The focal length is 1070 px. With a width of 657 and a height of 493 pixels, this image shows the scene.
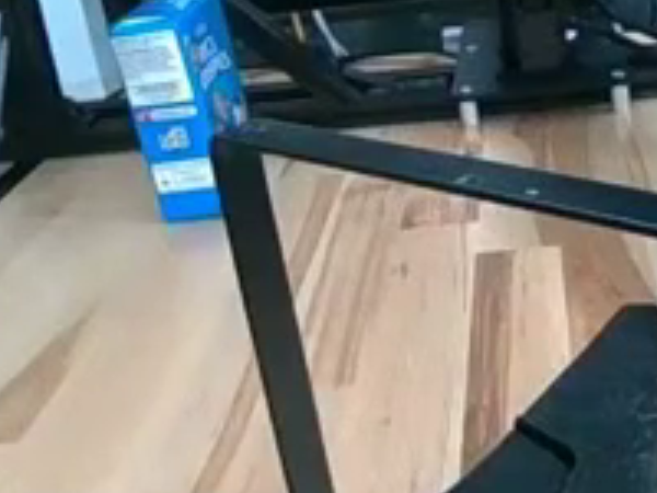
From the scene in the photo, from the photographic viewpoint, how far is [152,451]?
1.492 feet

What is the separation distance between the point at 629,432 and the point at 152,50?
57.2 centimetres

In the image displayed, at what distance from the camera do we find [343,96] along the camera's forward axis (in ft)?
2.550

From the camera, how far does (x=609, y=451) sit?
68 millimetres

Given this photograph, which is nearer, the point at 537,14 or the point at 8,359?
the point at 8,359

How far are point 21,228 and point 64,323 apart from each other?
150 millimetres

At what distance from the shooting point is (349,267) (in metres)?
0.574

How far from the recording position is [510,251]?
555mm

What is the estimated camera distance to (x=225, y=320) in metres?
0.547

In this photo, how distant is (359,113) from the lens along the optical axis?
30.53 inches

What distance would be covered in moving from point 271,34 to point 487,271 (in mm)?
304

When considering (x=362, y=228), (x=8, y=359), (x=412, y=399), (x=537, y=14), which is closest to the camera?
(x=412, y=399)

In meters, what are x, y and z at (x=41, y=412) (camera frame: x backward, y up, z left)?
(-0.499, -0.069, 0.117)

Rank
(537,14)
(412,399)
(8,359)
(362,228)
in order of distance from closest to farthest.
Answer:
(412,399)
(8,359)
(362,228)
(537,14)

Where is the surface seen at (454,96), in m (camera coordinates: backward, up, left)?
(-0.760, 0.107, -0.091)

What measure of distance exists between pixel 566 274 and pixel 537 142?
0.634 ft

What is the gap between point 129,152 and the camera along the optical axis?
0.810 meters

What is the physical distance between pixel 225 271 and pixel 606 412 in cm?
52.9

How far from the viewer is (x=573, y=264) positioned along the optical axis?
0.530 meters

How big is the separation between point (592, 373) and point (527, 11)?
2.237 ft

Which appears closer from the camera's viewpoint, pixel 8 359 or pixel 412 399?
pixel 412 399

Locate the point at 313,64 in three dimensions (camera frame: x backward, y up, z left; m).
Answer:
(-0.774, 0.131, 0.008)
